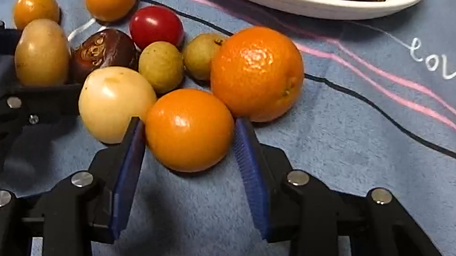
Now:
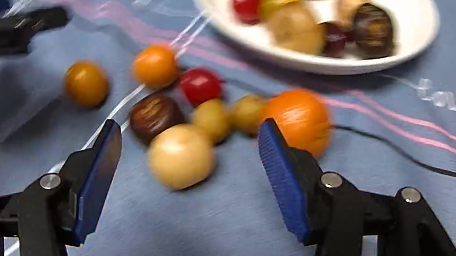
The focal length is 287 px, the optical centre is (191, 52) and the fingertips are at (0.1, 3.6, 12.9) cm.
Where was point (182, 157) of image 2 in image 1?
[115, 105]
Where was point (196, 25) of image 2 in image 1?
out of view
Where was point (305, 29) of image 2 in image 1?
out of view
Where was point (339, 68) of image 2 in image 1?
[313, 6]
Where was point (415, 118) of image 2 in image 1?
[402, 78]
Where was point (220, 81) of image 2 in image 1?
[177, 19]
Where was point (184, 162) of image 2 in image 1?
[118, 111]
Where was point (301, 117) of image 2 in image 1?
[264, 65]
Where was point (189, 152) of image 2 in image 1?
[125, 100]
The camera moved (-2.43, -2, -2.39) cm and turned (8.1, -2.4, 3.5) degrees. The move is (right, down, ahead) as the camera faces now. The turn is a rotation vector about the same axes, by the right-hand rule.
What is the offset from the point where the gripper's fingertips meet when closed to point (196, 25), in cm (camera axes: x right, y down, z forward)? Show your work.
In image 1: out of view, so can't triangulate
Estimated depth: about 28.5 cm
Right of the camera = (x - centre x) * depth / focal length = (196 - 191) * 28.5 / 287 = 0.5 cm
Down from the camera = (y - centre y) * depth / focal length = (25 - 52) * 28.5 / 287 = -2.7 cm
Offset = (right, down, depth) - fingertips = (0.5, -2.7, 28.5) - (0.1, 3.6, 12.9) = (0.4, -6.3, 15.6) cm
Would the fingertips close on that exact spot? no
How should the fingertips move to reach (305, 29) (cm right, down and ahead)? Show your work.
In image 1: out of view, so can't triangulate
Estimated depth: about 19.0 cm
Right of the camera: about 8.0 cm
Down from the camera: about -1.6 cm
Offset = (right, down, depth) - fingertips = (8.0, -1.6, 19.0) - (0.1, 3.6, 12.9) = (7.9, -5.2, 6.1) cm
Would the fingertips close on that exact spot? no
